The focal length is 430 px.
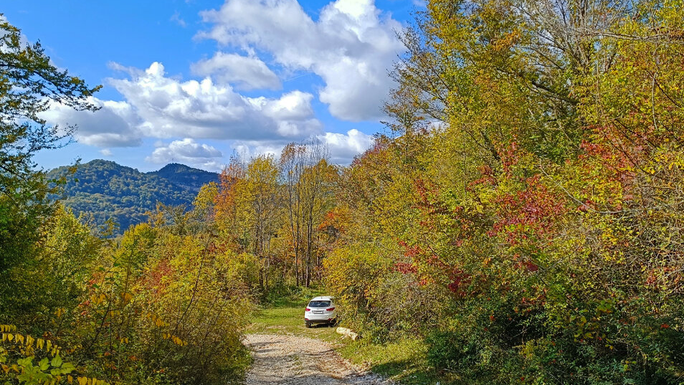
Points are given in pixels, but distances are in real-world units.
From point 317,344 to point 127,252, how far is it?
47.6ft

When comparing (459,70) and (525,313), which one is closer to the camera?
(525,313)

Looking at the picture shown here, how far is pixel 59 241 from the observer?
50.1 ft

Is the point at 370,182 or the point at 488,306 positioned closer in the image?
the point at 488,306

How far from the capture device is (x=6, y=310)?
784 cm

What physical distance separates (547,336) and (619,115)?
4.46 meters

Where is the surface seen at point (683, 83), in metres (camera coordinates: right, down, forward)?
(5.30, -1.69, 6.35)

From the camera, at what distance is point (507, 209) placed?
9352 millimetres

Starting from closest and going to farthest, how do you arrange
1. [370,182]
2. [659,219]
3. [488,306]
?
1. [659,219]
2. [488,306]
3. [370,182]

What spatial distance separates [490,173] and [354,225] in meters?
13.7

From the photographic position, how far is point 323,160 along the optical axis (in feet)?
131

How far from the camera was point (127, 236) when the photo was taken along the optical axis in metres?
24.2

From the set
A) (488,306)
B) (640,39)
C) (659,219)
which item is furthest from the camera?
(488,306)

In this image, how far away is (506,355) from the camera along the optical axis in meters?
9.31

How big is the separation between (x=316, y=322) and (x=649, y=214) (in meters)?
19.6

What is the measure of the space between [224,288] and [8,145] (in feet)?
20.1

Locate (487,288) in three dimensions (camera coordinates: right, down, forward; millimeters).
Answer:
(3500, 2289, 10257)

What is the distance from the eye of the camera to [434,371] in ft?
36.7

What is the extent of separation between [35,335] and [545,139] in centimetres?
1241

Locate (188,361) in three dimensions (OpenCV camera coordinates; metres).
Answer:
(-3.39, 3.75, 10.02)

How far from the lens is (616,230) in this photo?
6420mm

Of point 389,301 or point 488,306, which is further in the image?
point 389,301

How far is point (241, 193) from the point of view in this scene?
125 feet
